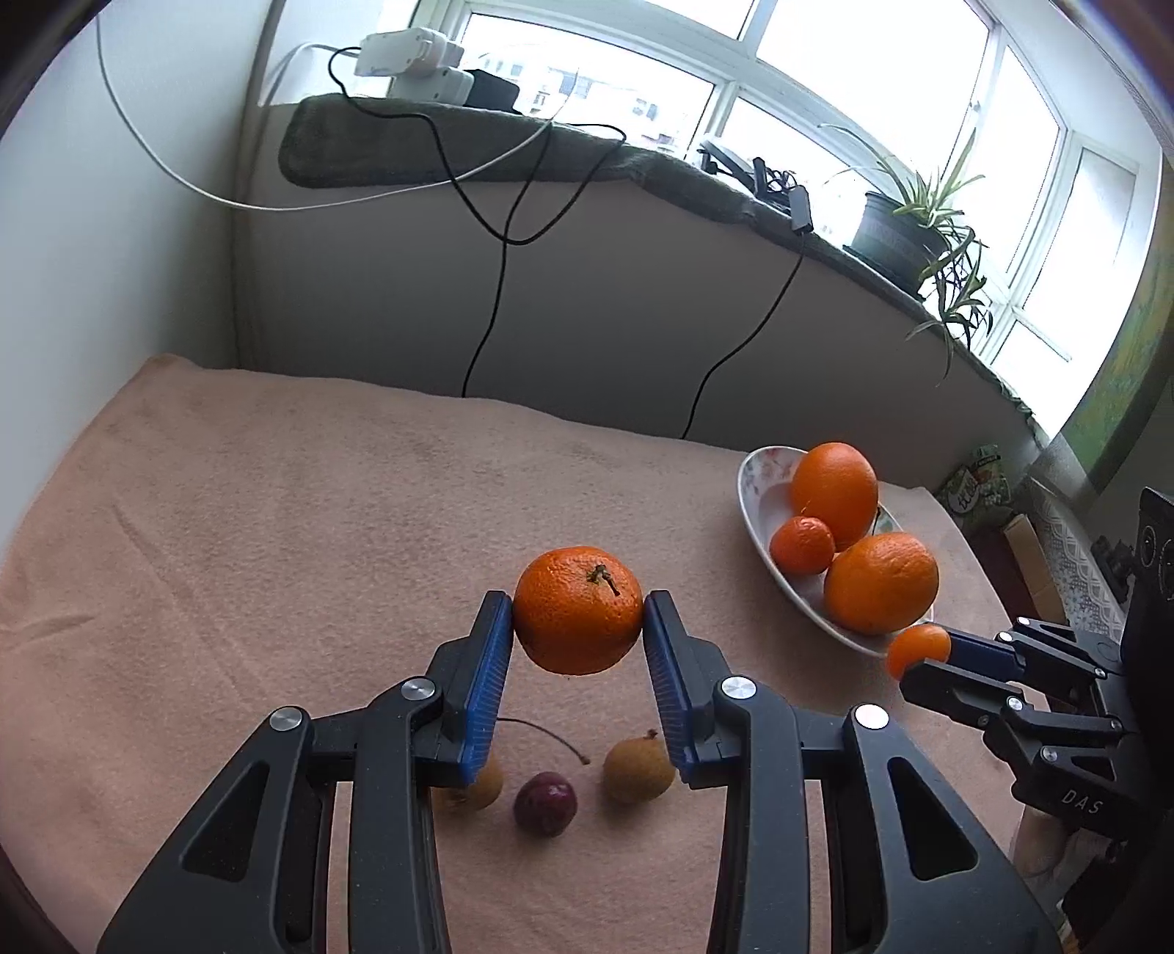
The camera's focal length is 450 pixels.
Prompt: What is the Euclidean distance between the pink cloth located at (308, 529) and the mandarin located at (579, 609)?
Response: 149 millimeters.

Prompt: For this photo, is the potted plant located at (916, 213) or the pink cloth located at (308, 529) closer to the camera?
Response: The pink cloth.

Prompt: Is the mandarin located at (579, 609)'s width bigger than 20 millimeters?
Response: Yes.

